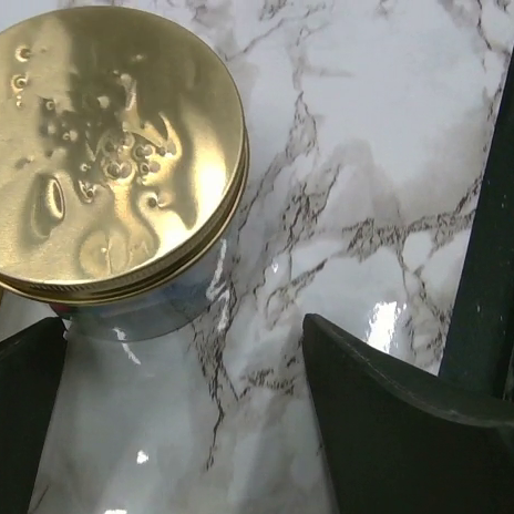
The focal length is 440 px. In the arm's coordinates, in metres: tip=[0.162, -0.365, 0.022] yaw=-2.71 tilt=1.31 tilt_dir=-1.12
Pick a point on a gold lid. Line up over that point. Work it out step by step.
Gold lid: at (82, 155)
Spot straight below the gripper: (182, 325)
Offset right in the picture ~ -0.018 m
Offset up in the picture ~ 0.024 m
Picture right, in the arm's axes = (cos(yaw), sin(yaw)) = (cos(-2.71), sin(-2.71)) = (-0.908, -0.418)
Picture up, in the arm's axes = (-sin(yaw), cos(yaw)) = (0.418, -0.908)
Move = offset right * picture right + offset up * picture up = -0.018 * (-0.908, -0.418) + 0.024 * (0.418, -0.908) = (0.026, -0.014) m
Target = tip + move = (0.162, -0.365) + (0.026, -0.014) = (0.188, -0.379) m
Length of the move = sqrt(0.026**2 + (-0.014)**2) = 0.030 m
Already lined up (within 0.02 m)? 0.030 >= 0.02, so no
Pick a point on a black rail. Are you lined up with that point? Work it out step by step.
Black rail: at (509, 220)
Spot straight below the gripper: (182, 325)
Offset right in the picture ~ 0.127 m
Offset up in the picture ~ 0.043 m
Picture right, in the arm's axes = (cos(yaw), sin(yaw)) = (cos(-2.71), sin(-2.71)) = (-0.908, -0.418)
Picture up, in the arm's axes = (-sin(yaw), cos(yaw)) = (0.418, -0.908)
Move = offset right * picture right + offset up * picture up = 0.127 * (-0.908, -0.418) + 0.043 * (0.418, -0.908) = (-0.097, -0.092) m
Target = tip + move = (0.162, -0.365) + (-0.097, -0.092) = (0.065, -0.457) m
Length of the move = sqrt((-0.097)**2 + (-0.092)**2) = 0.134 m
Lined up (within 0.02 m)? 0.134 >= 0.02, so no
